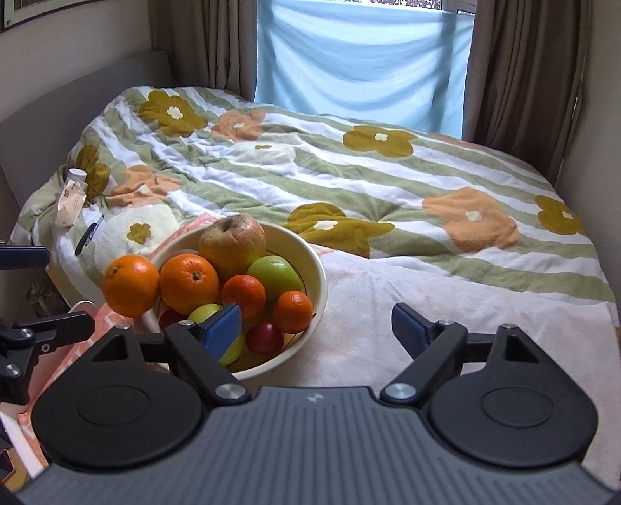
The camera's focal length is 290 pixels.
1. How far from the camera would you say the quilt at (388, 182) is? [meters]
Maybe 0.814 m.
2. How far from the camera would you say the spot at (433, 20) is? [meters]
Maybe 0.986 m.
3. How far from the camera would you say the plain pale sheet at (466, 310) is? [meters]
Maybe 0.281 m.
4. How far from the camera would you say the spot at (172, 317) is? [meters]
Maybe 0.241 m.
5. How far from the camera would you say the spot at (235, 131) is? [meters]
Maybe 1.097 m.
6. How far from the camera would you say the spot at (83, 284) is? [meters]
Maybe 0.571 m.
